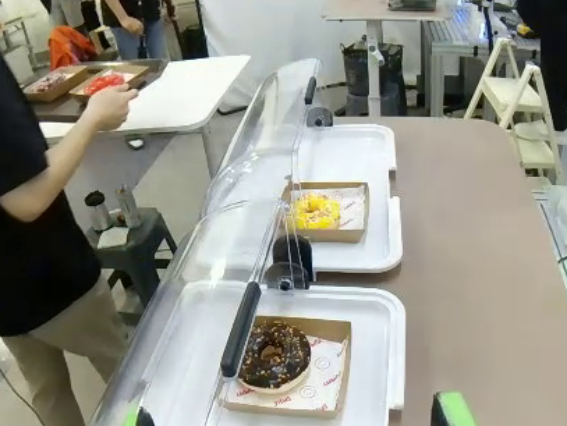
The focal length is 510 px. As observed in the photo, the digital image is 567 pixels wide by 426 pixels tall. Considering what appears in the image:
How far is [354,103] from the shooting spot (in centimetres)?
260.4

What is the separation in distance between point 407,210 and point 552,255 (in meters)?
0.25

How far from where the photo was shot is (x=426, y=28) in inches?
93.95

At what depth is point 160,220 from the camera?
5.755 ft

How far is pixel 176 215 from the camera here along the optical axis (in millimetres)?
2425

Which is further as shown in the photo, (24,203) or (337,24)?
(337,24)

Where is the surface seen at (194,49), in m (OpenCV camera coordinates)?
(-0.659, -1.255, 3.677)

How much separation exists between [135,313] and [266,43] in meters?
1.94

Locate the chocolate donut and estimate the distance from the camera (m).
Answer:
[277,355], 0.564 m

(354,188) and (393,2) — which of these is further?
(393,2)

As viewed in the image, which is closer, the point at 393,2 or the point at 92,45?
the point at 393,2

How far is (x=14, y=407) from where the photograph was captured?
5.081 feet

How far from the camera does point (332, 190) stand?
859mm

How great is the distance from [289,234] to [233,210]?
126 mm

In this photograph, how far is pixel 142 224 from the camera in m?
1.70

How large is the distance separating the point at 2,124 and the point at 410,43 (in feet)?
9.11

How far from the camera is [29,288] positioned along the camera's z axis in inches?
29.70

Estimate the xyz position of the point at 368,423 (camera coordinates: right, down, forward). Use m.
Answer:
(0.093, 0.222, 0.499)
